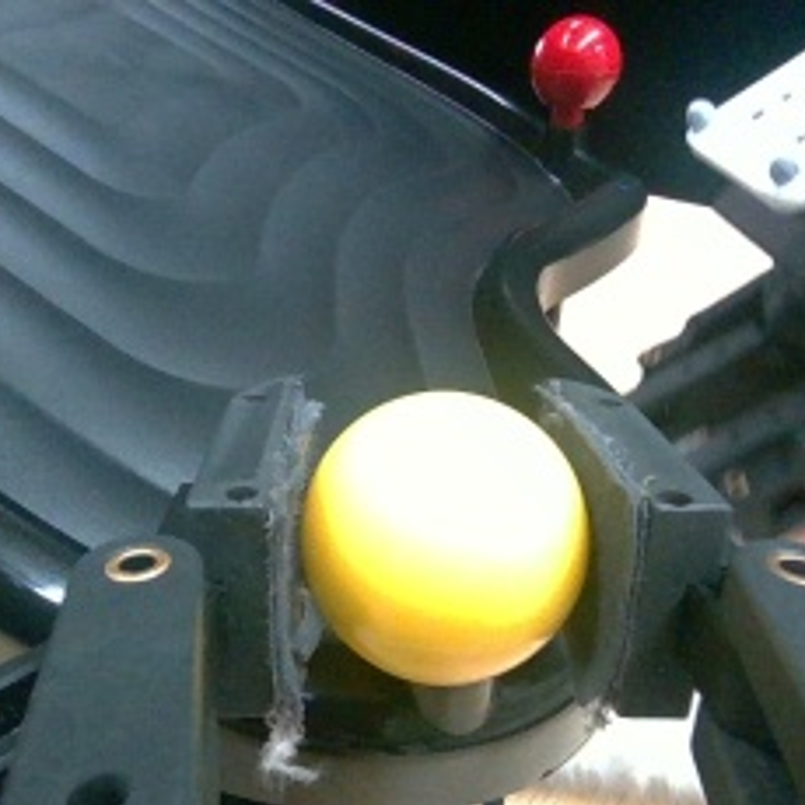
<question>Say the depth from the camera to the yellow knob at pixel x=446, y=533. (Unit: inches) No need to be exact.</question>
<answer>3 in</answer>
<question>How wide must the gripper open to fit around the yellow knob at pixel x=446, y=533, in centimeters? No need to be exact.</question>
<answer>3 cm</answer>
